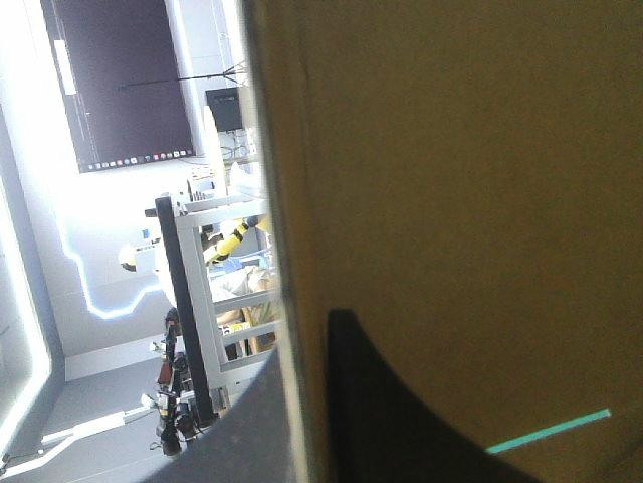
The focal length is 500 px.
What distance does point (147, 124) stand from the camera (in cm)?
549.1

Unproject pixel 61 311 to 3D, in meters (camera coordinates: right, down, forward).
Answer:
(-2.822, 1.046, 5.541)

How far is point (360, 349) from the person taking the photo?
0.311 ft

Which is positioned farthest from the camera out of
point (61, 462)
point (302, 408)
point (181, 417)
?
point (61, 462)

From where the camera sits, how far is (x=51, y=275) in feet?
17.895

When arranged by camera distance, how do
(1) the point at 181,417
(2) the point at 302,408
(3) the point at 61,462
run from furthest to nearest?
(3) the point at 61,462
(1) the point at 181,417
(2) the point at 302,408

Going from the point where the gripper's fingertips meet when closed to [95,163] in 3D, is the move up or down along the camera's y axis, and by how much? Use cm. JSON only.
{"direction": "up", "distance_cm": 61.0}

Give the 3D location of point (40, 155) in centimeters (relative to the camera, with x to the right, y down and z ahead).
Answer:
(-290.4, -64.5, 527.0)

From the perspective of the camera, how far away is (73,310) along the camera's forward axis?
219.19 inches

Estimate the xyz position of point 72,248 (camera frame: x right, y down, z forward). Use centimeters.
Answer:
(-266.7, 34.1, 546.5)

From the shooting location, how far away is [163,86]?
5.476 m

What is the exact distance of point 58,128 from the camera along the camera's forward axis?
5.282 m

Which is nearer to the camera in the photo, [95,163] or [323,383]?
[323,383]

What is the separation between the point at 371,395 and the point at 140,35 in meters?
5.947

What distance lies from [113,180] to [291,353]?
585.1 centimetres

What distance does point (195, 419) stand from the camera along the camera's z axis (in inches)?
98.13

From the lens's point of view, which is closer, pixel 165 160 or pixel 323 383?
pixel 323 383

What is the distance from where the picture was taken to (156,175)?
5577 millimetres

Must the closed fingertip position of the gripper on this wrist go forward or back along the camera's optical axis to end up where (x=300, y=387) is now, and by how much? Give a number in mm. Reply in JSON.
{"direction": "back", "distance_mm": 37}

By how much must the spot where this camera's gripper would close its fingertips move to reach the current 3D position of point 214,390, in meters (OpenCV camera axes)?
(-0.482, 0.782, 2.213)

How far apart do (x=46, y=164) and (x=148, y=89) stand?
1.325m

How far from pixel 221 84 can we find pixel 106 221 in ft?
6.516

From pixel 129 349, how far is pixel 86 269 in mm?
1013

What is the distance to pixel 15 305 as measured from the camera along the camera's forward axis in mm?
5007

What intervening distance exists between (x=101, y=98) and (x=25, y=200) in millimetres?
1351

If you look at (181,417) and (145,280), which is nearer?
(181,417)

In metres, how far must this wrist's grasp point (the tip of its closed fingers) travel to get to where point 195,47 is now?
5.794
